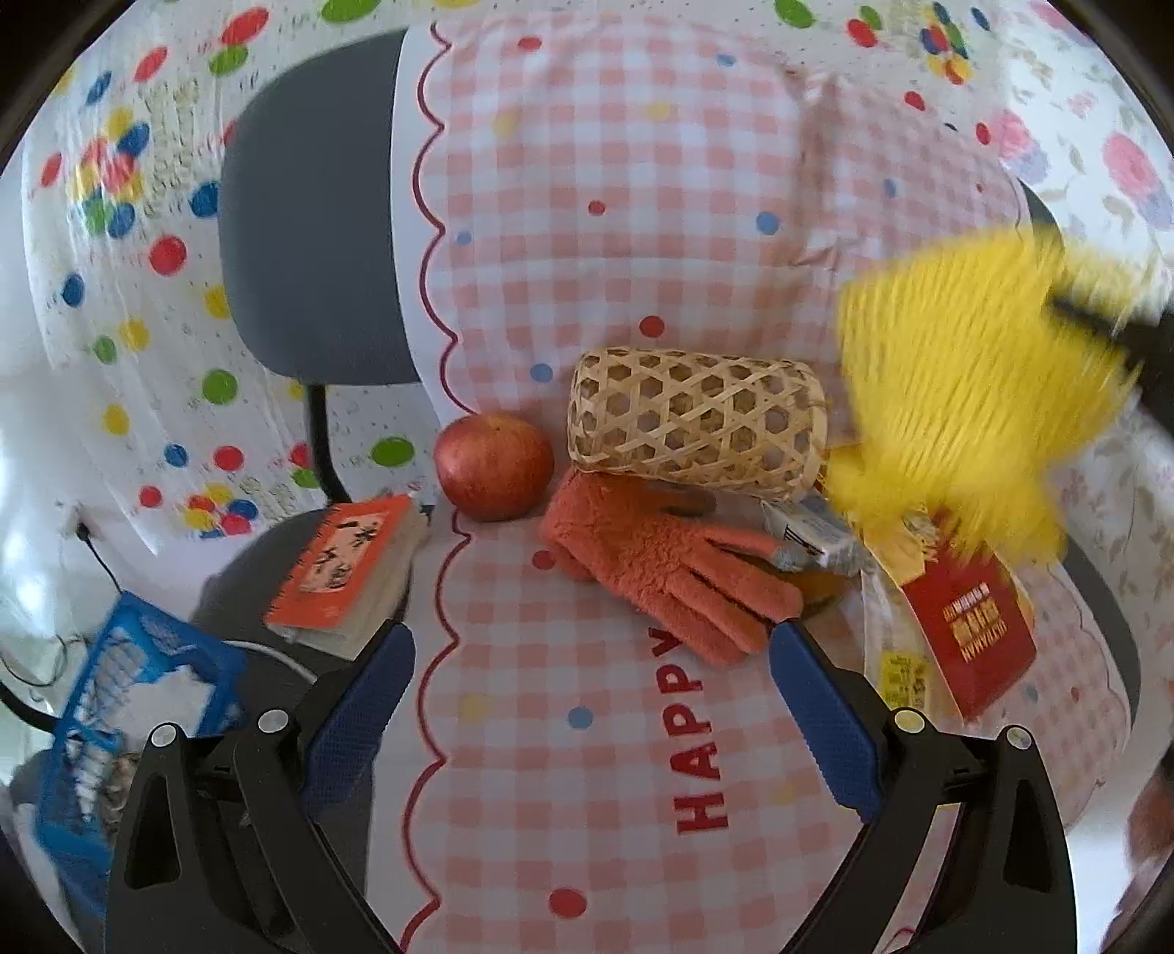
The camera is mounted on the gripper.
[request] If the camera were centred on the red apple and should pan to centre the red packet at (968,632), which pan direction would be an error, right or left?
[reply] Left.
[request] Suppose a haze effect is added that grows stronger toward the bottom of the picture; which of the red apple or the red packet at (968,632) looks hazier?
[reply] The red packet.
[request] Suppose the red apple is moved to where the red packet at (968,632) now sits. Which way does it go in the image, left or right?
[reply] Right.
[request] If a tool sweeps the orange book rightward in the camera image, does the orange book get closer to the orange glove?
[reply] Yes.
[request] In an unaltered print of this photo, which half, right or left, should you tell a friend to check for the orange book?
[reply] Left.
